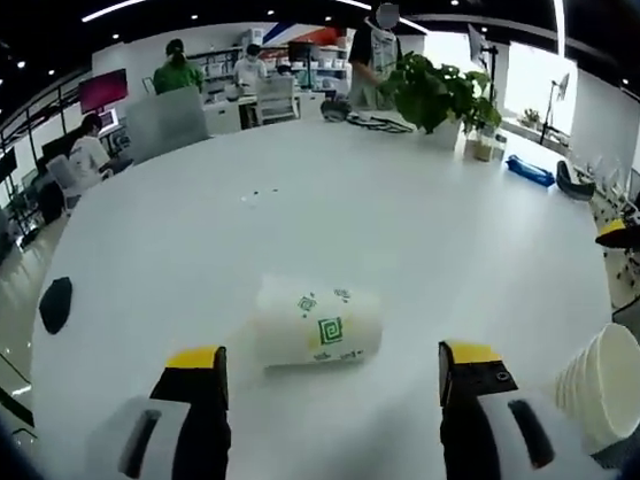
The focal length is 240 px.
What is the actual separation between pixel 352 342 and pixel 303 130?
0.81 meters

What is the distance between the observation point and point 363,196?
0.40 m

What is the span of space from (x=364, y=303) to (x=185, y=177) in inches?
20.99

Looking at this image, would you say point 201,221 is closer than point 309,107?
Yes

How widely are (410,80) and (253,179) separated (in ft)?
1.70

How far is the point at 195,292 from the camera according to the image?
23.8cm

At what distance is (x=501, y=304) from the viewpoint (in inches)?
8.12

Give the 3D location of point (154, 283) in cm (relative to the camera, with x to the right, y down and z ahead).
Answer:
(-20.4, 5.4, 24.6)

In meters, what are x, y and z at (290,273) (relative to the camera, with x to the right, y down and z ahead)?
(-0.033, 0.037, 0.261)

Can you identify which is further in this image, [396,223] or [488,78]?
[488,78]

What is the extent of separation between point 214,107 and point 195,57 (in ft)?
8.93

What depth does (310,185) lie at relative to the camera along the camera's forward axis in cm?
43.5

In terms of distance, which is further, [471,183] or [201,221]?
[471,183]

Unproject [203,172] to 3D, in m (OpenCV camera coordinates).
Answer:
(-0.280, -0.159, 0.521)

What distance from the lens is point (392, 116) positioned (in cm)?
111.8

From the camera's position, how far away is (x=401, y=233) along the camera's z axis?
313mm

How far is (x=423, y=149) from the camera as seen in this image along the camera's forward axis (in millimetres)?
630

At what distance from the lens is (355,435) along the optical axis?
0.13 metres

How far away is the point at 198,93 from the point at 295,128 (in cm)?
73.6

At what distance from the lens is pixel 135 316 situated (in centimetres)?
20.4

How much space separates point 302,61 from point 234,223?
13.261ft

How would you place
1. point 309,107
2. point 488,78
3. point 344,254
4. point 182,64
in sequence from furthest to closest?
point 309,107 > point 182,64 > point 488,78 > point 344,254

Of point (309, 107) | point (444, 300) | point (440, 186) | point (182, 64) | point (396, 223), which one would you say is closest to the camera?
point (444, 300)
